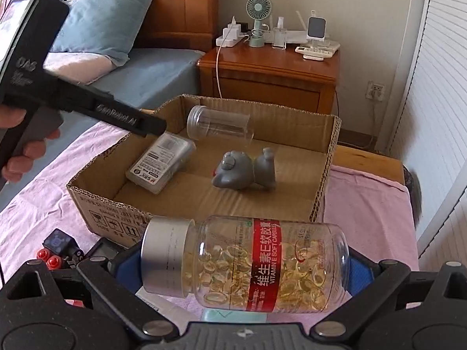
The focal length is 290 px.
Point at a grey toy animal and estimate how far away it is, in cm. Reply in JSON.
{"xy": [238, 171], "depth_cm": 32.5}
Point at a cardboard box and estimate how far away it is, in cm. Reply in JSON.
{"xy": [116, 208], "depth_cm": 25.3}
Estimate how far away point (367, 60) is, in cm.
114.1
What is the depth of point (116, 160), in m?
0.342
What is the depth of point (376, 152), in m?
1.376
